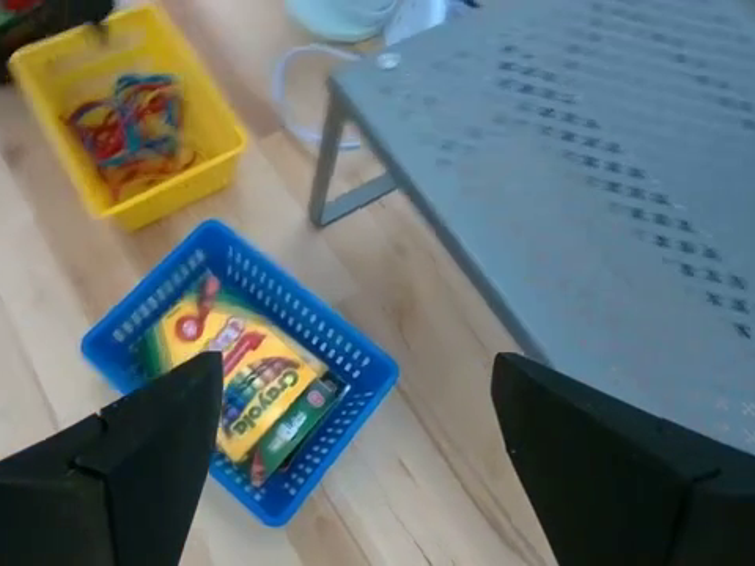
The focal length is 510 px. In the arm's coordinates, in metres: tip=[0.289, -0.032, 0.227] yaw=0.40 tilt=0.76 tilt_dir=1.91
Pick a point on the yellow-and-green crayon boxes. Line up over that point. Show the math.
Yellow-and-green crayon boxes: at (239, 385)
Where the gripper would land: (309, 453)
Gap right in the image ~ -0.044 m
Gap up in the image ~ 0.038 m
Image right, in the arm's axes = (cos(yaw), sin(yaw)) = (cos(0.40), sin(0.40)) = (0.921, 0.389)
Image up, in the arm's axes = (-sin(yaw), cos(yaw)) = (-0.389, 0.921)
Move = gap right * image right + gap up * image up = -0.044 * (0.921, 0.389) + 0.038 * (-0.389, 0.921) = (-0.055, 0.018) m
Goal = tip + move = (0.289, -0.032) + (-0.055, 0.018) = (0.234, -0.014) m
Length of the move = sqrt((-0.055)**2 + 0.018**2) = 0.058 m
Lined up before moving (within 0.02 m)? 0.058 >= 0.02, so no
